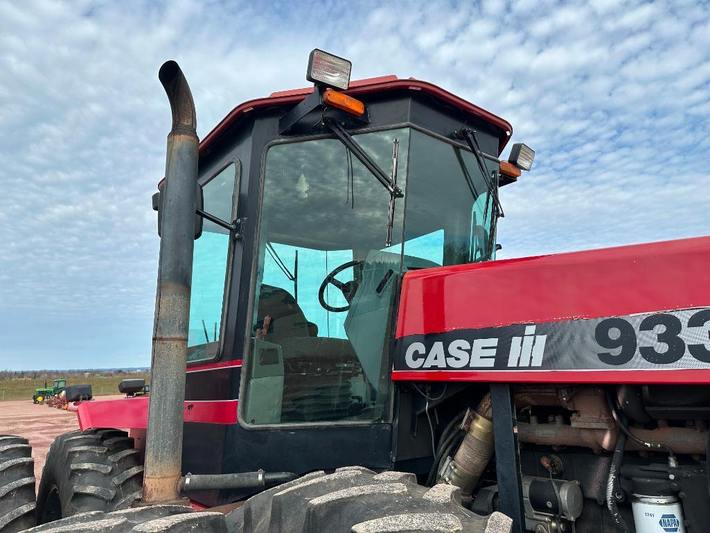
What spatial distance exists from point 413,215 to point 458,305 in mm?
675

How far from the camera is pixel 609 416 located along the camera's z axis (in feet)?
6.53

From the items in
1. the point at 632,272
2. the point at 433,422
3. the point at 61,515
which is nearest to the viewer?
the point at 632,272

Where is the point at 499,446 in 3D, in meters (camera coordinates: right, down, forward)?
(0.57, 0.71, 2.16)

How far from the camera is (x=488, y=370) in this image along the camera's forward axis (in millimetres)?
2125

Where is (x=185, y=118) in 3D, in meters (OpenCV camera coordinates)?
(-0.80, -0.71, 2.62)

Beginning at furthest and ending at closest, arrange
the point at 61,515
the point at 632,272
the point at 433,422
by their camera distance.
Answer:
the point at 61,515
the point at 433,422
the point at 632,272

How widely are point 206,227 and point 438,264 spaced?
1426 millimetres

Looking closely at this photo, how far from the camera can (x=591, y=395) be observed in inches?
80.0

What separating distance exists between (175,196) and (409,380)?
136 centimetres

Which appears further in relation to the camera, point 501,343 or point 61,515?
point 61,515

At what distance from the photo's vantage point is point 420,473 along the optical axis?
2.57 m

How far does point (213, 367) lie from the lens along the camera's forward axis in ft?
9.84

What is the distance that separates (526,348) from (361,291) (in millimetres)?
923

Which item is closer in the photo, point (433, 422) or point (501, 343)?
point (501, 343)

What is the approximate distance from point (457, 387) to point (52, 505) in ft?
9.22

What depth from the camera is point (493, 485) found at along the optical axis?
7.74 feet

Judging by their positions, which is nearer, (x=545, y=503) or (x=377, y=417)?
(x=545, y=503)

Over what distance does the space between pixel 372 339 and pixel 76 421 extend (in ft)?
51.6

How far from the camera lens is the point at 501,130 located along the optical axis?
3.28 m

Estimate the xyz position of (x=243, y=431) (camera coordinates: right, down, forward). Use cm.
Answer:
(-54, 80, 268)

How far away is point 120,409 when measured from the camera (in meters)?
3.59

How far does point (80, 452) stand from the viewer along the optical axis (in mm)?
3217
